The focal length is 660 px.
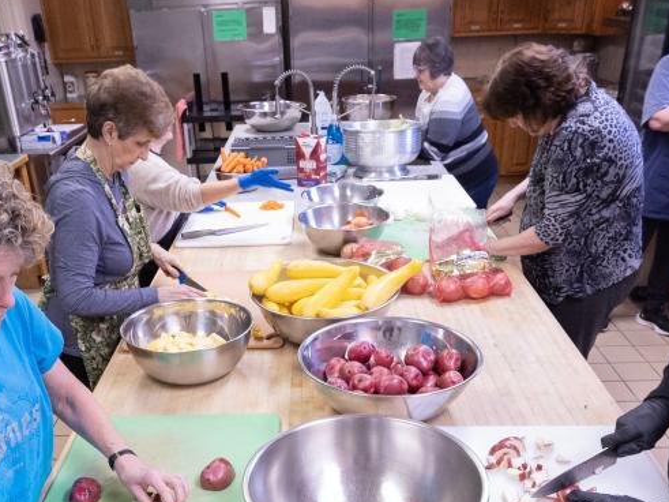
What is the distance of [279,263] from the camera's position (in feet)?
6.46

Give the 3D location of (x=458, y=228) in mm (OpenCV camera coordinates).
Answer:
(422, -72, 2205)

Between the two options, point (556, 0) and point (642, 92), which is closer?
point (642, 92)

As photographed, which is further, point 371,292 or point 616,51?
point 616,51

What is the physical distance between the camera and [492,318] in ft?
6.30

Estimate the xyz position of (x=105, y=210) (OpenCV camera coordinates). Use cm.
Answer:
(-62, -10, 186)

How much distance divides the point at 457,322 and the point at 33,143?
365 cm

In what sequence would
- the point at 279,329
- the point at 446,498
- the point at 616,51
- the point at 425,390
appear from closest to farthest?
the point at 446,498, the point at 425,390, the point at 279,329, the point at 616,51

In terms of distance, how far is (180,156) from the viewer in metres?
4.48

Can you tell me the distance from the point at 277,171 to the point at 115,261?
1.50 meters

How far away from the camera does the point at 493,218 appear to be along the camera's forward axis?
272cm

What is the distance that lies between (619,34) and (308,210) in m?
4.68

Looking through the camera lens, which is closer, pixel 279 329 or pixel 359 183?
pixel 279 329

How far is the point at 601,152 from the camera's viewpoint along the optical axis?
198 cm

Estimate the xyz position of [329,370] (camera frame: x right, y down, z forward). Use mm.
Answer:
(-10, 270, 1458)

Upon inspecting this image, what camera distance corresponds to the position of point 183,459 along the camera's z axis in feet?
4.31

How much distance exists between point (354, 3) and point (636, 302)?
142 inches

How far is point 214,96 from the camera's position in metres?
6.37

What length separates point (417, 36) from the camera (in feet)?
20.2

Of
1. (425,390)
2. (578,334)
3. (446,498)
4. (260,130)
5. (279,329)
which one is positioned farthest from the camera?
(260,130)

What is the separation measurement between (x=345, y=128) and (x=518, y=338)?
1.97 m

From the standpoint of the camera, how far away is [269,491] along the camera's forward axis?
1104 millimetres

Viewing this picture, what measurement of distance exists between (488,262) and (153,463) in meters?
1.28
